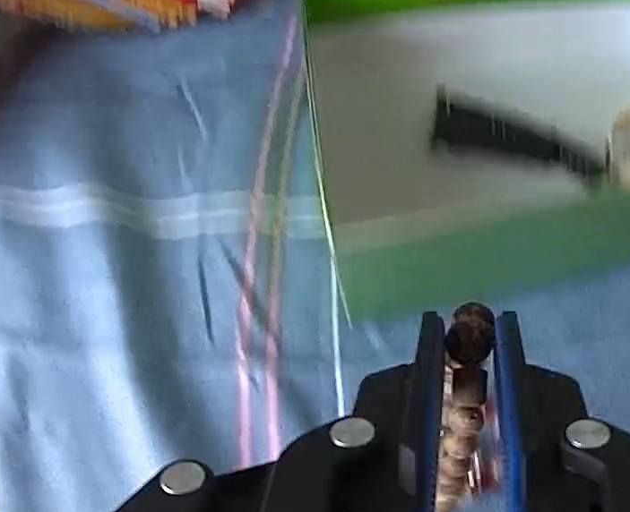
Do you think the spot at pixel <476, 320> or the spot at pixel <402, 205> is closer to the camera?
The spot at pixel <476, 320>.
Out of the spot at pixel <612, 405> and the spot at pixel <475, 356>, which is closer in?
The spot at pixel <475, 356>.
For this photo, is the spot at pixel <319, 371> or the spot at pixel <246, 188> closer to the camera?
The spot at pixel <319, 371>.
